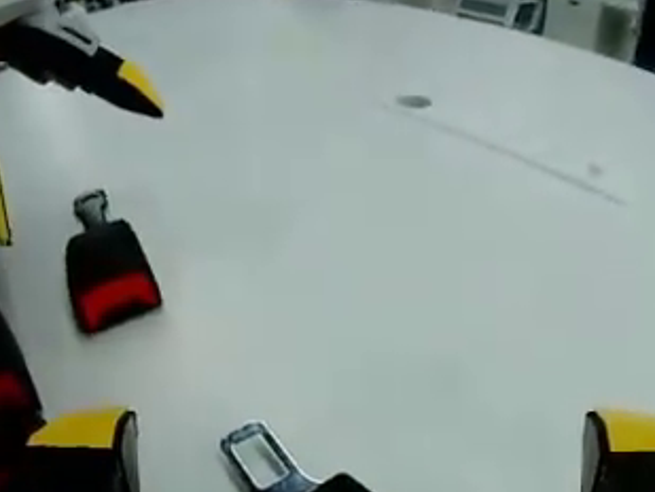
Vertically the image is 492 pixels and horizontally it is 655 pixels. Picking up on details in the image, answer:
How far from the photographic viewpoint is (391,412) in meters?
0.19

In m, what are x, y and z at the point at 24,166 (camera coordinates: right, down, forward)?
(-0.330, -0.081, 0.400)

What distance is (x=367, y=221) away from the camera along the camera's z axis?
307mm

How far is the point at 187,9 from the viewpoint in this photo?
121.2 centimetres

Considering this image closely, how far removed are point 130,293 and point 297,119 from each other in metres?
0.29

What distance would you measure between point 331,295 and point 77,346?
0.15m

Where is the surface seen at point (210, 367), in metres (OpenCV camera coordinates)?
(-0.058, 0.060, 0.211)

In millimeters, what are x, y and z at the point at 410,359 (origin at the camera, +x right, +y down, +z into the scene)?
(40, 56, 214)

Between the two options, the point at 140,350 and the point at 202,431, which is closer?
the point at 202,431

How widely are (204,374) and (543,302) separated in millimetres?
190

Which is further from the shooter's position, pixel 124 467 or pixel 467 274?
pixel 467 274

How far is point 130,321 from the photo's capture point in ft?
0.77

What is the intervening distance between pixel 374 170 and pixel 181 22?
92.9 cm

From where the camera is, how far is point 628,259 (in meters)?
0.27

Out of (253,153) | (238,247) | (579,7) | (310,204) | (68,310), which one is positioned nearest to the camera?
(68,310)

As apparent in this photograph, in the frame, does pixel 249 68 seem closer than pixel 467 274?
No

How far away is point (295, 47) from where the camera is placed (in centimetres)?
71.1

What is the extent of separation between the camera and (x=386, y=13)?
3.346ft

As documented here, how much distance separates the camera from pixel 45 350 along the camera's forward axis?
21.3 centimetres

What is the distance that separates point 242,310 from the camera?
0.795 feet

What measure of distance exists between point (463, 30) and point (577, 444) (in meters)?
0.92

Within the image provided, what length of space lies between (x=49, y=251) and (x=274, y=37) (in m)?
0.66

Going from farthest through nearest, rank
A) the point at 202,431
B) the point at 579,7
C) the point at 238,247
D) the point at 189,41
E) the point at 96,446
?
the point at 579,7
the point at 189,41
the point at 238,247
the point at 202,431
the point at 96,446
